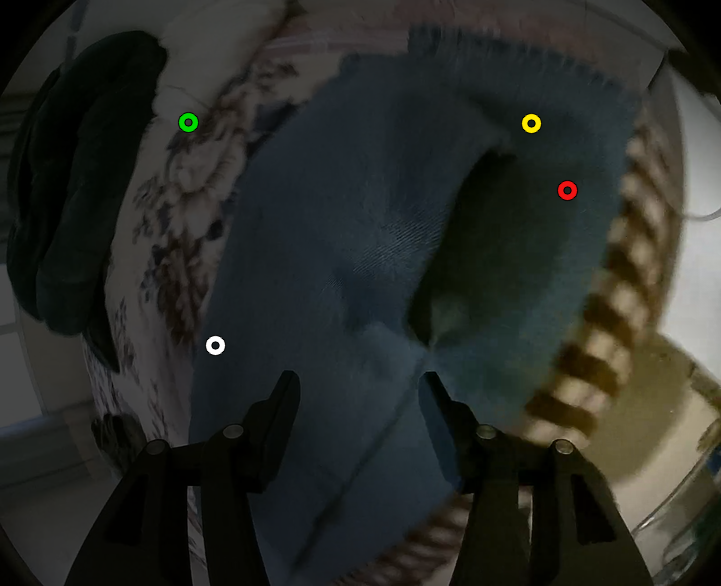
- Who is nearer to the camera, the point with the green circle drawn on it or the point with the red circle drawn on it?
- The point with the red circle drawn on it
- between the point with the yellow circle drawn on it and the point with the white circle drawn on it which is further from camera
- The point with the white circle drawn on it
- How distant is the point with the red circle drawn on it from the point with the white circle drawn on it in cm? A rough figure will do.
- 30 centimeters
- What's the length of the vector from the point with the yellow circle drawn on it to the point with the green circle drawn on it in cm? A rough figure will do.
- 38 centimeters
